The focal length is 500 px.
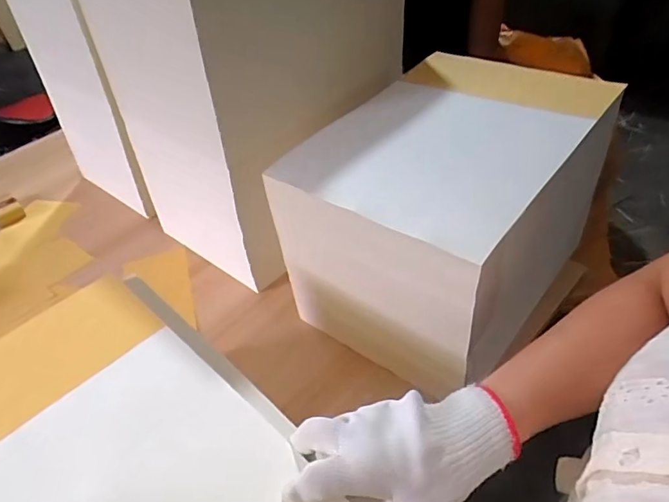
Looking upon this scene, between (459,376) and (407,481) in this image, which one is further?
(459,376)

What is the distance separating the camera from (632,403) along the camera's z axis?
0.928ft

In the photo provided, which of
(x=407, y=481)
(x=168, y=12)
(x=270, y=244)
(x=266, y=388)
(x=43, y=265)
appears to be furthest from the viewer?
(x=43, y=265)

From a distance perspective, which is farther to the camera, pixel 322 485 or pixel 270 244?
pixel 270 244

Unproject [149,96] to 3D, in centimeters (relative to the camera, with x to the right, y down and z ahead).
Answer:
(-27.2, -22.6, 72.6)

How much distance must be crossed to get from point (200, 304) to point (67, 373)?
0.912 ft

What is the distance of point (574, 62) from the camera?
1321 millimetres

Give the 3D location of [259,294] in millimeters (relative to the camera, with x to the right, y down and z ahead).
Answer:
(-120, 69, 784)

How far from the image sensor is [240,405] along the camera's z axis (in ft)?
1.319

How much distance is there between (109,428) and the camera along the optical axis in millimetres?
390

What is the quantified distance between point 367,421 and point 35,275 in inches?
30.32

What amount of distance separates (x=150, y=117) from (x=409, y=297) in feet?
1.636

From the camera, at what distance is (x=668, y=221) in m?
1.916

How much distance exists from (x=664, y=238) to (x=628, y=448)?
1982 mm

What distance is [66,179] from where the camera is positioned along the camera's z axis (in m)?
1.099

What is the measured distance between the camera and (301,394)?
0.628 metres

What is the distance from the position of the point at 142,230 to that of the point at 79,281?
0.491 ft

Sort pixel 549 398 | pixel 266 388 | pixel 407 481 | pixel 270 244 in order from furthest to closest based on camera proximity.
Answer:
pixel 270 244 > pixel 266 388 > pixel 549 398 > pixel 407 481

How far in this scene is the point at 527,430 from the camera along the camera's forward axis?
34.9 centimetres

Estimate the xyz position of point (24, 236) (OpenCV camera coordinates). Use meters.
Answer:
(-0.604, -0.028, 0.948)

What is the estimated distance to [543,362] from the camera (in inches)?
14.63

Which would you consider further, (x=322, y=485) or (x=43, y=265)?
(x=43, y=265)

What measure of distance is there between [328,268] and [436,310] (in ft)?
0.498
